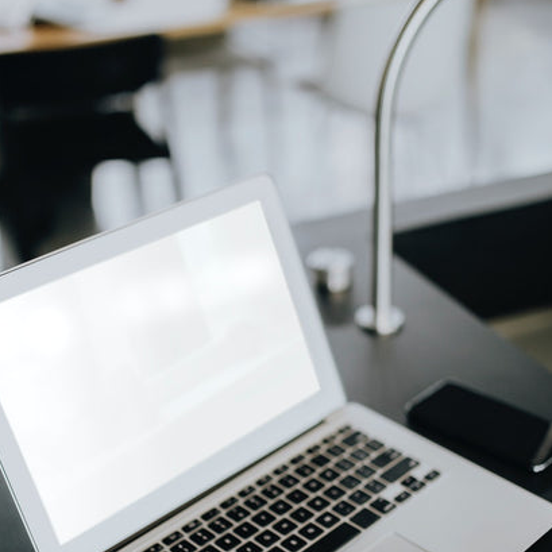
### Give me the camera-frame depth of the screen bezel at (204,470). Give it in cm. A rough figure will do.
About 99 centimeters from the camera.

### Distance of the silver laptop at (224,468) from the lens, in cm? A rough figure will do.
Close to 100 centimeters.

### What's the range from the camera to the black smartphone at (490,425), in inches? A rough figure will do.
About 42 inches.

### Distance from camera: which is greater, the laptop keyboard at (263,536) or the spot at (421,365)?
I'd go with the spot at (421,365).

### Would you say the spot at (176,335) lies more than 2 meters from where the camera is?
no

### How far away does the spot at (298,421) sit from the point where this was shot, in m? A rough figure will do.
It's roughly 1.04 meters from the lens.

